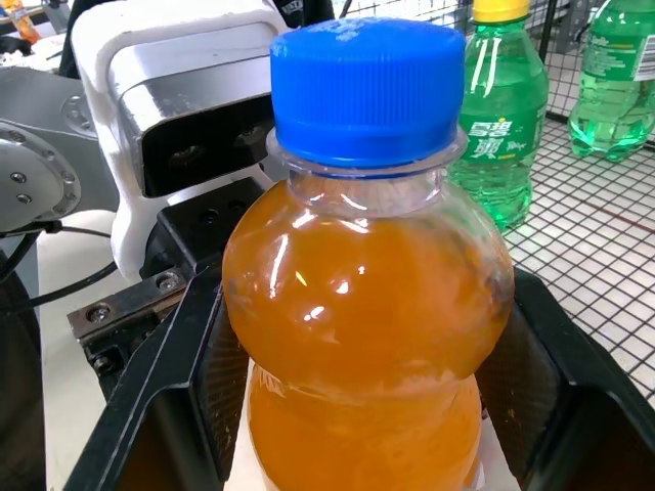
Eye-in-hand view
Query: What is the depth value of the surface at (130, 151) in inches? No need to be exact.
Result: Around 4 inches.
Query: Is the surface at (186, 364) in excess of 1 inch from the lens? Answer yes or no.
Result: Yes.
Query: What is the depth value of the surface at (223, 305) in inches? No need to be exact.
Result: Around 3 inches.
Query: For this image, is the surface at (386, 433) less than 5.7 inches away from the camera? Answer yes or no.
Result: Yes.
